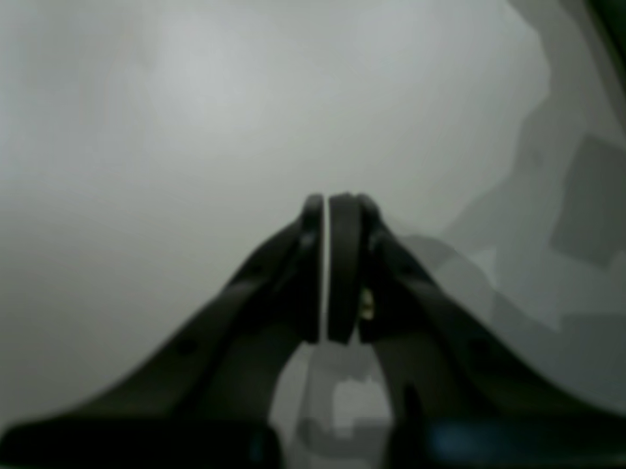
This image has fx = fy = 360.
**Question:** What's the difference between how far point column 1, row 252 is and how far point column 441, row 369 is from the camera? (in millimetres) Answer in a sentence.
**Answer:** The distance from the camera to point column 1, row 252 exceeds that to point column 441, row 369 by 91 millimetres.

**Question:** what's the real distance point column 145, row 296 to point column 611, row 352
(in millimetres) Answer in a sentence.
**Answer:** From point column 145, row 296 to point column 611, row 352 it is 213 millimetres.

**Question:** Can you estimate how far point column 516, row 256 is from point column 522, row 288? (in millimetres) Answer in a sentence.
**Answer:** The 3D distance between point column 522, row 288 and point column 516, row 256 comes to 15 millimetres.

